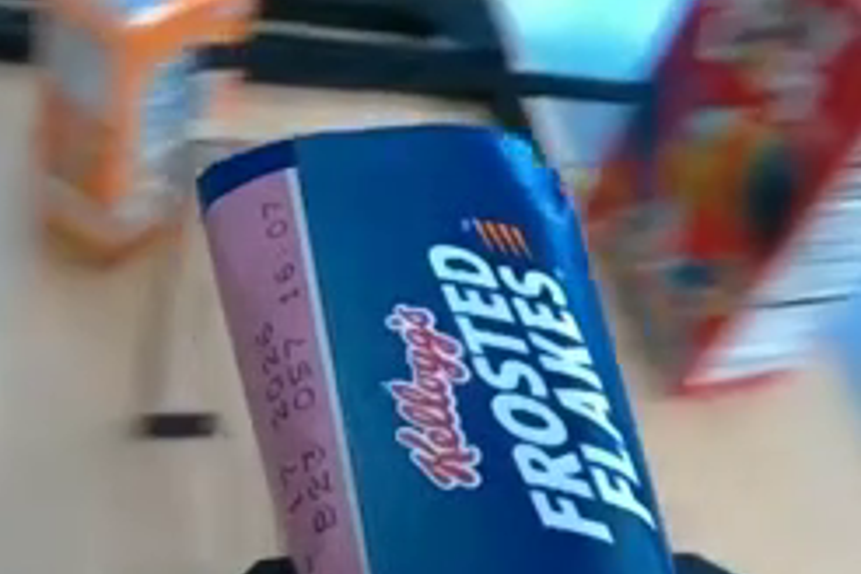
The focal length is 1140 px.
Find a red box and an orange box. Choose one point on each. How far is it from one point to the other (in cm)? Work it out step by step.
Red box: at (841, 61), depth ~ 25.4 cm
Orange box: at (148, 5), depth ~ 41.8 cm
Gap in the image plane ~ 20.3 cm
Depth gap = 41.8 - 25.4 = 16.4 cm
Distance = sqrt(gap in the image plane**2 + depth gap**2) = sqrt(20.3**2 + 16.4**2) = 26.1 cm
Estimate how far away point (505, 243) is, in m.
0.109
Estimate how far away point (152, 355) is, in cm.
48.0
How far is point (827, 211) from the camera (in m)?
0.270
